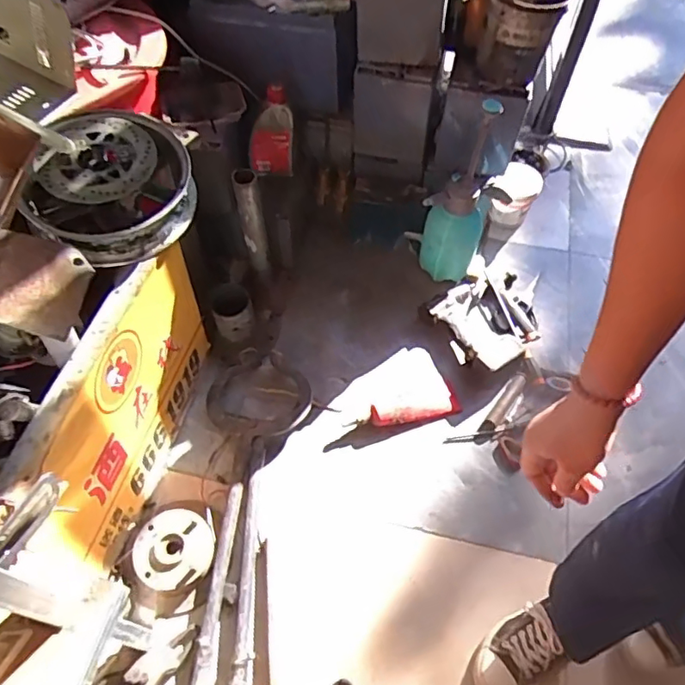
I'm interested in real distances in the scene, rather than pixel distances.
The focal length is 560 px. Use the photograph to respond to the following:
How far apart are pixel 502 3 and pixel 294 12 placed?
381mm

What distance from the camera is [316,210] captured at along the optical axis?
4.656ft

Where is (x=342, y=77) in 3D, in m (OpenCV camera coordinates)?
(0.001, -0.566, 1.191)

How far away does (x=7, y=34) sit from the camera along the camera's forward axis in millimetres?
857

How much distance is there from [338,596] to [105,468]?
45.6 centimetres

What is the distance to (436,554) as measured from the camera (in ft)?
3.42

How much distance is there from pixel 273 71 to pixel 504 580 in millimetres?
1084

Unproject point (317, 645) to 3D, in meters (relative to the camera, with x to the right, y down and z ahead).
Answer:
(-0.042, 0.505, 0.927)

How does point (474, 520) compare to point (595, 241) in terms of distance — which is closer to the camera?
point (474, 520)

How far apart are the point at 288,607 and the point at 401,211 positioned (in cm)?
88.7

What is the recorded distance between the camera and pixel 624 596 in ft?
2.19

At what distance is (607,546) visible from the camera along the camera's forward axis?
673mm

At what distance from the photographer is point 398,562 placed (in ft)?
3.38

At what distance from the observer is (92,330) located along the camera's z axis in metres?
0.78

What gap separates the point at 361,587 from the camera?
3.279ft

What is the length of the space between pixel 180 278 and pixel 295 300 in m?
0.40

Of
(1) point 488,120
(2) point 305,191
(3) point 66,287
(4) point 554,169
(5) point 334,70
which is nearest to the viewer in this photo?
(3) point 66,287

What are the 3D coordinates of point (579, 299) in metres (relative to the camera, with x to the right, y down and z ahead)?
(0.570, -0.104, 1.340)

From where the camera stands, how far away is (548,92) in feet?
4.87

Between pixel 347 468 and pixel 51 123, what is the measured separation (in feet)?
2.59

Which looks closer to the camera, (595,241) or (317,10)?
(317,10)

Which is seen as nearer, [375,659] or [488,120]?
[375,659]

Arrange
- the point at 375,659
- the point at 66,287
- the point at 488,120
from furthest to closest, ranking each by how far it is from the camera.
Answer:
1. the point at 488,120
2. the point at 375,659
3. the point at 66,287
